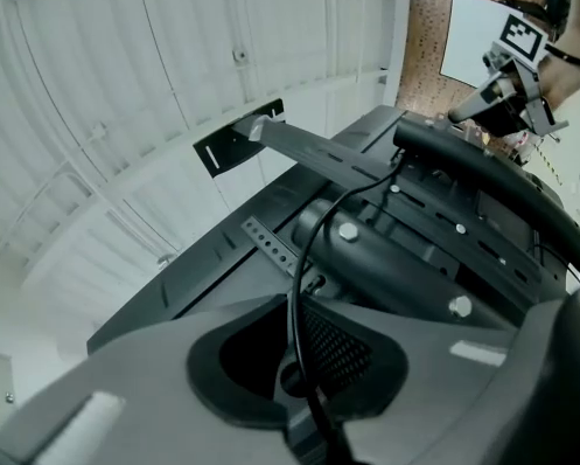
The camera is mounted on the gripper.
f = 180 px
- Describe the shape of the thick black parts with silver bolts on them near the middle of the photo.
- They are long, rounded cylinders, like tubes.
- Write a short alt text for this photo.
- Tilted wrist-camera view of black metal equipment under a white ceiling
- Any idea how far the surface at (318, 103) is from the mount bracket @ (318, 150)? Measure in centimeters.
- The Euclidean distance from the surface at (318, 103) to the mount bracket @ (318, 150) measures 223.9 centimeters.
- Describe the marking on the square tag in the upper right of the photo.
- It has a blocky black and white pattern, like a fiducial marker.
